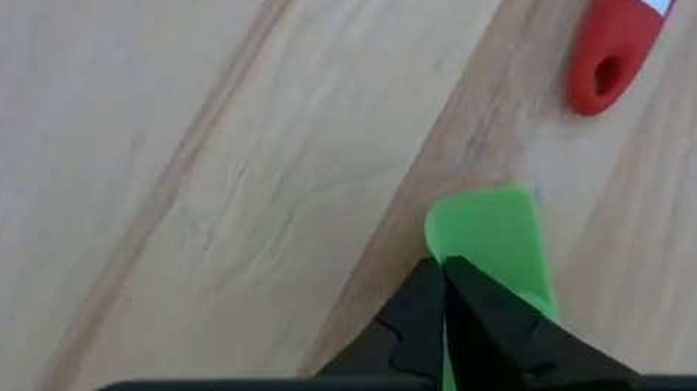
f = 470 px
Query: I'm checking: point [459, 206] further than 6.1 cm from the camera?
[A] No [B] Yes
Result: B
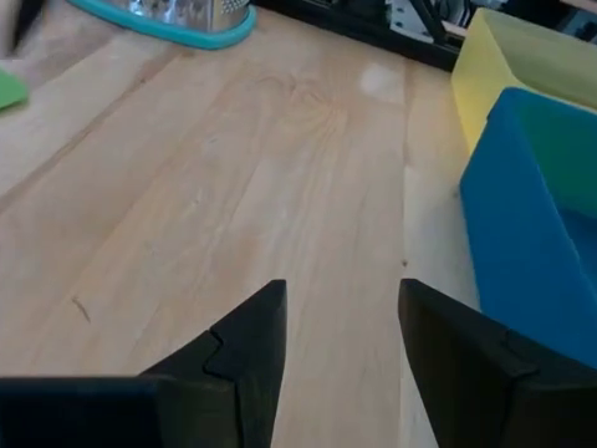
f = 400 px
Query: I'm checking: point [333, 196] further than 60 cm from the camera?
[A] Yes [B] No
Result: B
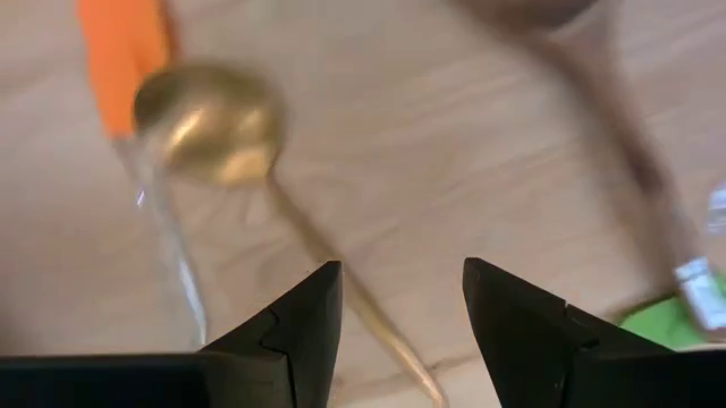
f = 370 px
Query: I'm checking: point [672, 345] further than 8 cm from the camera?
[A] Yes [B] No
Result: A
